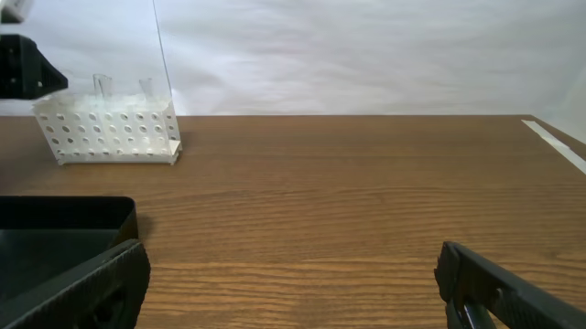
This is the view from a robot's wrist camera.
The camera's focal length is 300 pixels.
Pick the nearer of the spot at 441,43 and the spot at 279,161.
The spot at 279,161
whether the spot at 179,235 is farther from the viewer than the spot at 312,68
No
which is nearer, the spot at 212,173 or the spot at 103,32
The spot at 212,173
So how far away from us is the spot at 285,293 in this picture?
~0.279 m
Please estimate how far the spot at 441,43 lies from the spot at 179,235.
~0.574 m
